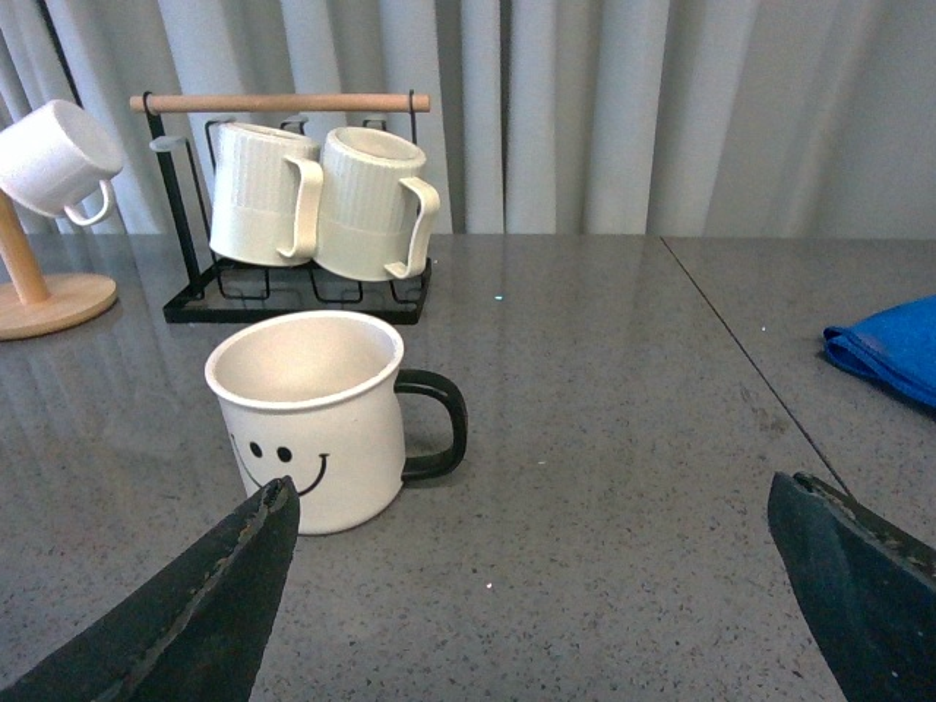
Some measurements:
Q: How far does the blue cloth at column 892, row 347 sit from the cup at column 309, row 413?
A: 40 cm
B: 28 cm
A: A
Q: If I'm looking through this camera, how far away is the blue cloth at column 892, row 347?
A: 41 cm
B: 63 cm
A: A
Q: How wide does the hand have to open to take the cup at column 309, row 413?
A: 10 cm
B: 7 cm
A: A
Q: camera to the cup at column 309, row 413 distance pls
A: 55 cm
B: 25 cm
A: B
